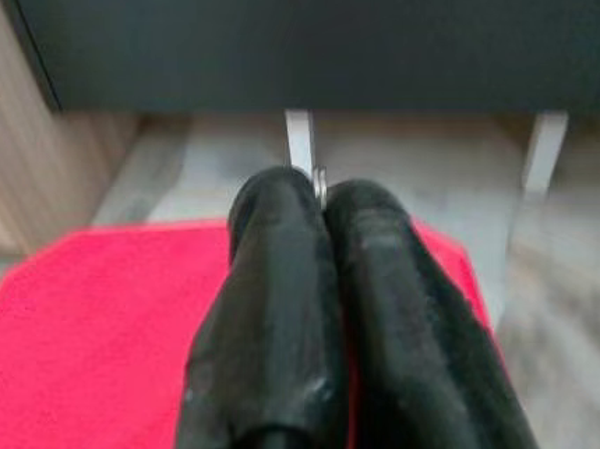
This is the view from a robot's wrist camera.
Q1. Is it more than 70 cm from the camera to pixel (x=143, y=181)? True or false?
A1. True

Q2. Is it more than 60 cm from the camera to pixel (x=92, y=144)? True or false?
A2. True

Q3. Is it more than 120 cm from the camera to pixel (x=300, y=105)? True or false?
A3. False

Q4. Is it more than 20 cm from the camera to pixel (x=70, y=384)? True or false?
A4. True

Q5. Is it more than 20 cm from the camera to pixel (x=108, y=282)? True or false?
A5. True

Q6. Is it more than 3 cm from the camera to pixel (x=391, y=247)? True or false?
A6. True

